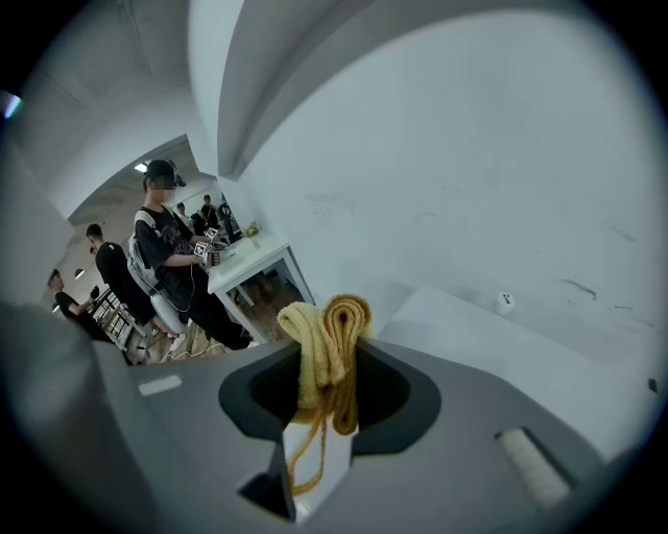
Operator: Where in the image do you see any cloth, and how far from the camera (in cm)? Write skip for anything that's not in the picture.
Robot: [328, 338], 9.4 cm
